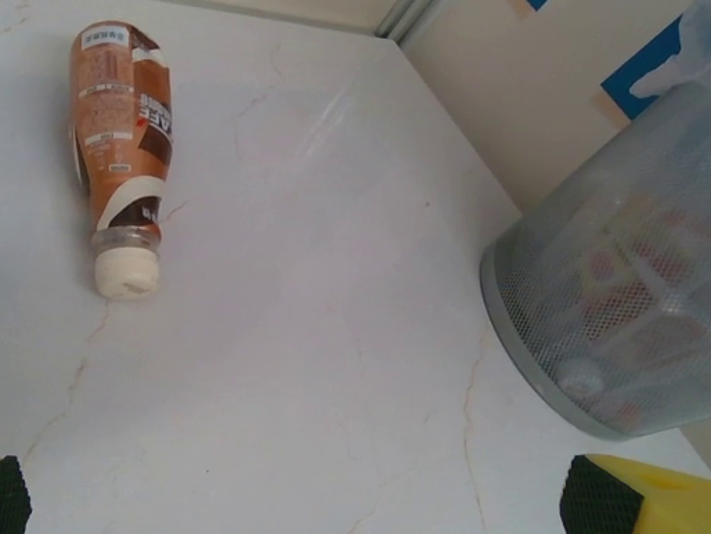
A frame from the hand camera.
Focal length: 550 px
### Would the bottle near (122,123) take up more room on the table than the white cap near (125,269)?
A. no
B. yes
B

### Moving the bottle near (122,123) away from the photo's centre by pushing: which side is the pusher on, right or left?
A. right
B. left
A

### Claim one: the white cap near (125,269) is longer than the bottle near (122,123). Claim two: the white cap near (125,269) is shorter than the bottle near (122,123). Which one can be rejected, claim two or claim one?
A. claim two
B. claim one
B

### A curtain is lowered over the photo from its top edge. Which of the white cap near (125,269) or the bottle near (122,123) gets covered first?
A. the bottle
B. the white cap
A

